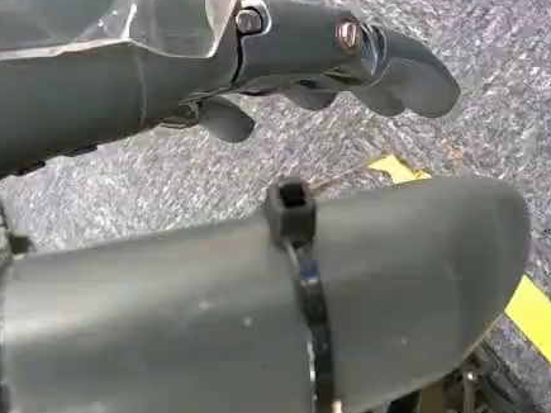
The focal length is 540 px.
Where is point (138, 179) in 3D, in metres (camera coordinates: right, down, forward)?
(-0.243, -0.047, 1.007)

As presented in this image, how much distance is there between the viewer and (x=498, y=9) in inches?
23.33

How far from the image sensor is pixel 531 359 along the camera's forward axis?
0.530 m

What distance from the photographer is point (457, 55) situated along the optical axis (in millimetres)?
620

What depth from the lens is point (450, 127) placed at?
2.028 ft

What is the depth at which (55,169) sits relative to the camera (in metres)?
1.210

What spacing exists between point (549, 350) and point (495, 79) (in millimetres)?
296

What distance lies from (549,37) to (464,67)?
0.094 m

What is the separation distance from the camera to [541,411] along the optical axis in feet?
1.692

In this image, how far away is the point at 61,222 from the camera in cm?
117.7

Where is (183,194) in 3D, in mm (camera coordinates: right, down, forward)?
(-151, -18, 921)

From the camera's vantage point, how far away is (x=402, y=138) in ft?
2.166

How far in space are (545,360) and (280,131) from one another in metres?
0.461

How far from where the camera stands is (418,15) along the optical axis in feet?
2.164

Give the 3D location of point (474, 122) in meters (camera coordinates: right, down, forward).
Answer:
(0.224, -0.094, 0.599)
